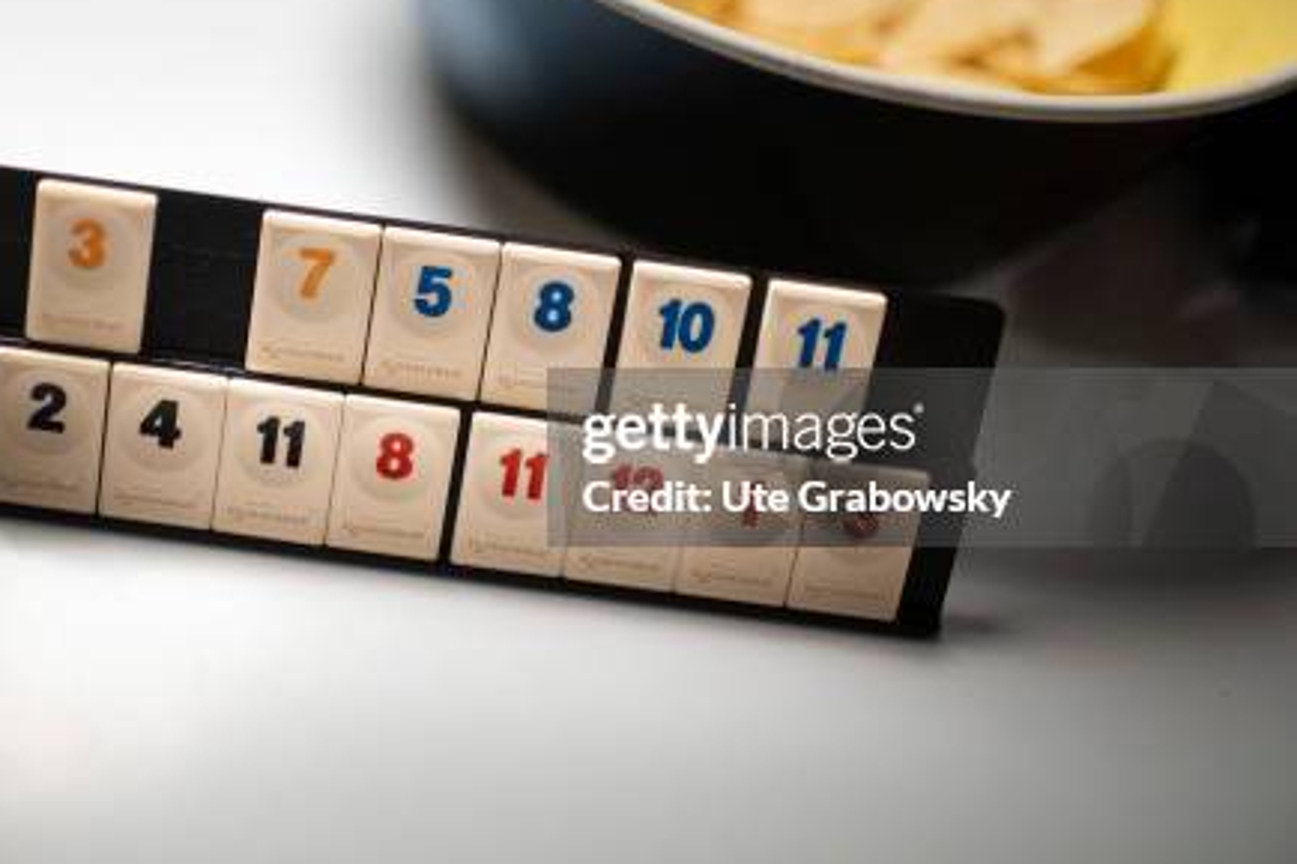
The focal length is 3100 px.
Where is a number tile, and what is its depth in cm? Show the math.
Pixel: (312, 297)
Endpoints: (303, 375), (324, 216)
Apparent span = √((324 - 303)² + (375 - 216)²) = 160 px
Actual span ≈ 2.8 cm
Distance from the camera = focal length × actual span / apparent span = 3100 × 2.8 / 160 = 54.2 cm
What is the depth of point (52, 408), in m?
0.545
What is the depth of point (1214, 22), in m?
0.636
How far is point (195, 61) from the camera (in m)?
0.670
